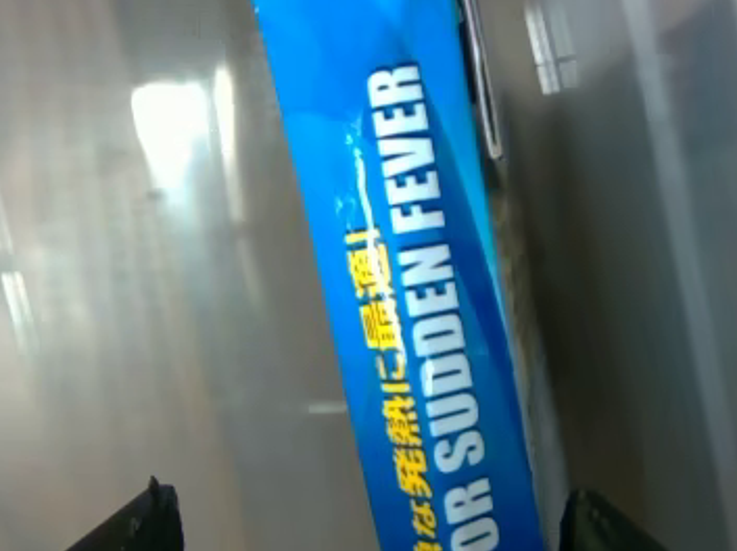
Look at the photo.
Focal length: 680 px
(1) How far away from the fingertips is the blue packet at 410,213?
Solution: 47 mm.
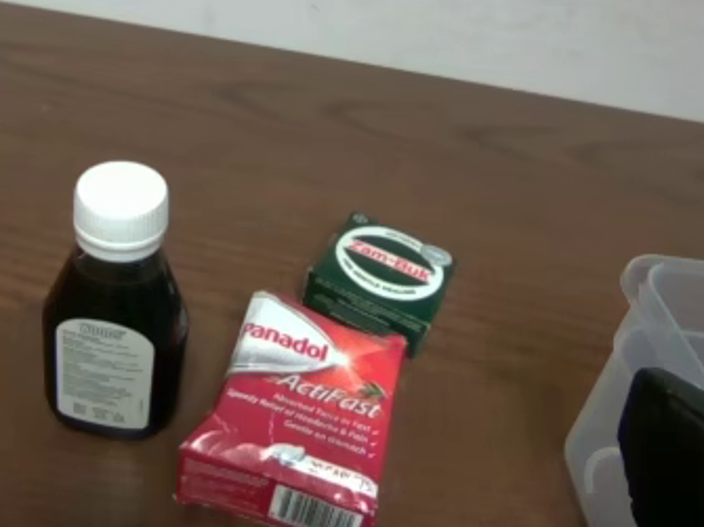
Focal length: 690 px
(2) How far away from the fingertips is the red Panadol packet at 284,450?
Solution: 155 mm.
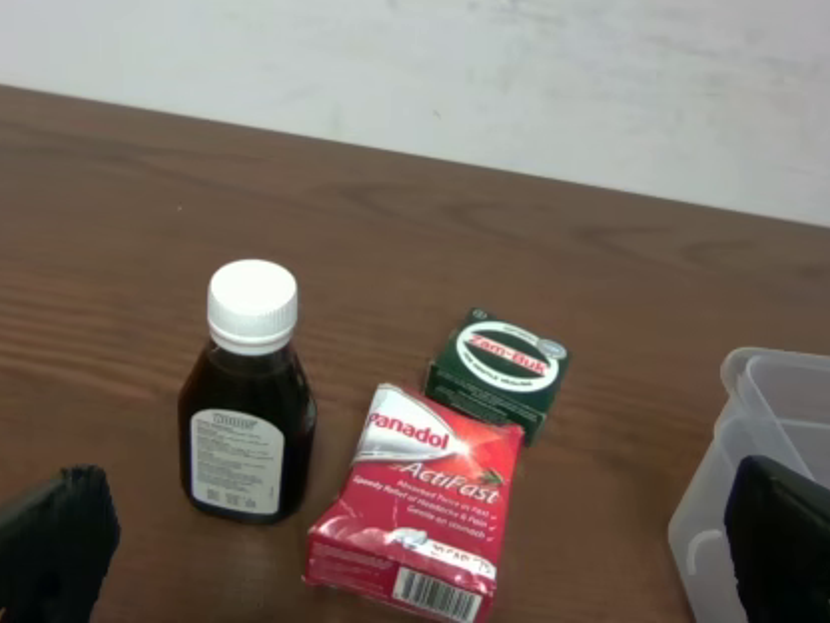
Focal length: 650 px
(3) How far away from the fingertips is the box at 495,372?
Solution: 242 mm.
